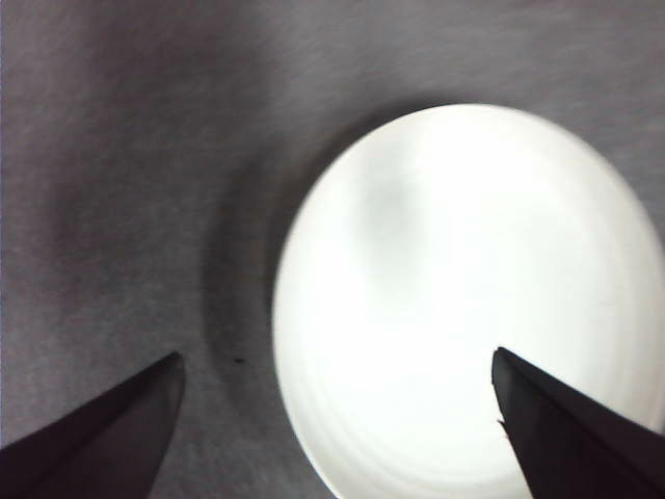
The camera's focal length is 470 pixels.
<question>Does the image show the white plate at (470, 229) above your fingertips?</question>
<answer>yes</answer>
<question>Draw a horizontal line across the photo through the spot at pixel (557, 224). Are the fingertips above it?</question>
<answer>no</answer>
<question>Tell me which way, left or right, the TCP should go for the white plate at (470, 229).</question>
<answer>right</answer>
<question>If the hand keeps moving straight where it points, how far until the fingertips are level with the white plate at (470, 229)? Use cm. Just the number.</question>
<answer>12.4</answer>
